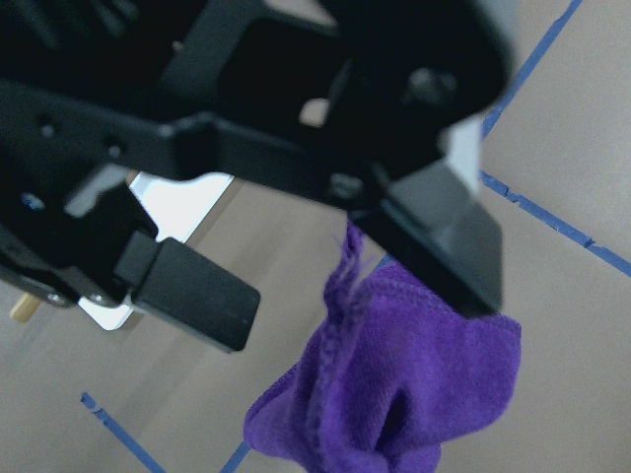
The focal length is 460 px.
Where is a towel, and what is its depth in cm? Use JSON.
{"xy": [397, 376], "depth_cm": 16.3}
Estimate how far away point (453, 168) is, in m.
0.082
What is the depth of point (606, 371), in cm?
37.1
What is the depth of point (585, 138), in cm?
40.3
